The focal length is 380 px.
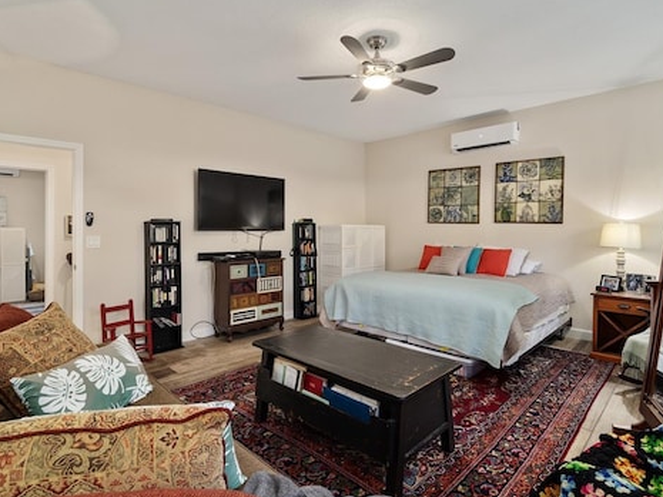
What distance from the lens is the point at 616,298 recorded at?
3322mm

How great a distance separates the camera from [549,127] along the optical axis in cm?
418

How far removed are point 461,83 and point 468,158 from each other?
1.52m

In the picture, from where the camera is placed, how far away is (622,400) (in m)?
2.57

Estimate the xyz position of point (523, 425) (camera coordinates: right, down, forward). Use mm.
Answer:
(1169, 1069, 2283)

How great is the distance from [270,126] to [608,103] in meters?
3.75

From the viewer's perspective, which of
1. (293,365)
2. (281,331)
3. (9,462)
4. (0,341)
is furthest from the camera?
(281,331)

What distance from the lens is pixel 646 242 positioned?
363cm

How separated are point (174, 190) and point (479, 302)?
10.5ft

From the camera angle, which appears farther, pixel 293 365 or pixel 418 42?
pixel 418 42

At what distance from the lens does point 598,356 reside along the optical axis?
337cm

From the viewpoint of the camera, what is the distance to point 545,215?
13.9 ft

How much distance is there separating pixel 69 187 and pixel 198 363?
3.46 meters

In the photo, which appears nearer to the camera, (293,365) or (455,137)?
(293,365)

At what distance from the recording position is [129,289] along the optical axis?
373 cm

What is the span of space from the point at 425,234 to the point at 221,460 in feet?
16.0

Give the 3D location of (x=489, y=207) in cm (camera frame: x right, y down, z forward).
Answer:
(201, -53, 472)

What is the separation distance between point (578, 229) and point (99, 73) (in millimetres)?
5003

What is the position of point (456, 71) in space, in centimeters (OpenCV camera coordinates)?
(111, -156, 326)

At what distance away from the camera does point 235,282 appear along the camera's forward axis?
4.14 metres

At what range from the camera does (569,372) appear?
3.06 meters

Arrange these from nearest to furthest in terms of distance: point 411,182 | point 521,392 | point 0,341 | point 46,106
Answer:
point 0,341 → point 521,392 → point 46,106 → point 411,182
